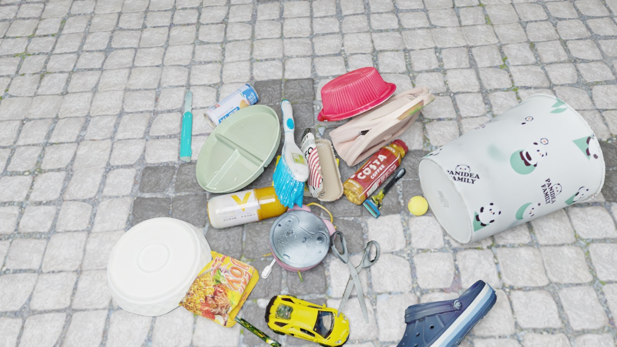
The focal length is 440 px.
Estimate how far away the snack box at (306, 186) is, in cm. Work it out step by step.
Edges: (275, 165), (338, 167)
True size across the view ≈ 14.0 cm
Apparent size = √((338 − 275)² + (167 − 165)²) = 63 px
Depth = focal length × true size ÷ apparent size = 440 × 14.0 ÷ 63 = 97.8 cm
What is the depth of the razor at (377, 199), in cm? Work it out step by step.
Edges: (405, 170), (366, 209)
True size across the view ≈ 11.8 cm
Apparent size = √((405 − 366)² + (209 − 170)²) = 55 px
Depth = focal length × true size ÷ apparent size = 440 × 11.8 ÷ 55 = 94.4 cm
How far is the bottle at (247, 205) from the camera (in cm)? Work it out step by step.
Edges: (210, 223), (287, 207)
True size across the view ≈ 16.3 cm
Apparent size = √((287 − 210)² + (223 − 207)²) = 79 px
Depth = focal length × true size ÷ apparent size = 440 × 16.3 ÷ 79 = 90.8 cm
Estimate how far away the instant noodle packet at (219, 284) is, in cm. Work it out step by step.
Edges: (235, 259), (205, 317)
True size across the view ≈ 12.3 cm
Apparent size = √((235 − 205)² + (317 − 259)²) = 65 px
Depth = focal length × true size ÷ apparent size = 440 × 12.3 ÷ 65 = 83.3 cm
